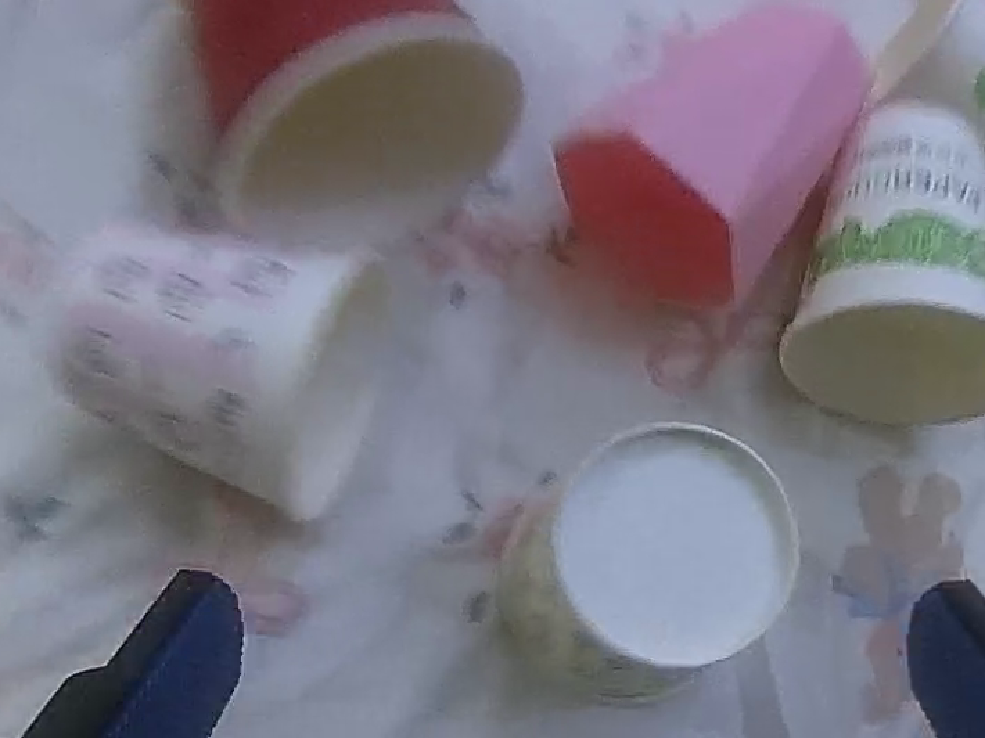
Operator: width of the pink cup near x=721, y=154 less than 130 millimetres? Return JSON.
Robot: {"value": true}
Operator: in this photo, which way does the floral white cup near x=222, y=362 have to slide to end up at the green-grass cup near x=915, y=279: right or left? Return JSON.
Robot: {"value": "right"}
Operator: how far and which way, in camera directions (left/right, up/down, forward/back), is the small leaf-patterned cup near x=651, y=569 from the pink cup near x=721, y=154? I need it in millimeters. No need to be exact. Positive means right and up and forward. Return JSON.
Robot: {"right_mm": -22, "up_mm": -98, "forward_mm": -44}
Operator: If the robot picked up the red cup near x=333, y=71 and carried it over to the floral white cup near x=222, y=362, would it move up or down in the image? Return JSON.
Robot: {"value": "down"}
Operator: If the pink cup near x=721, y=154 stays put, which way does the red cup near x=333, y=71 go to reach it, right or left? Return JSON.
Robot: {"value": "right"}
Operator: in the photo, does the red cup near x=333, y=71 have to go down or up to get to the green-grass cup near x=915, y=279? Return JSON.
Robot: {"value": "down"}
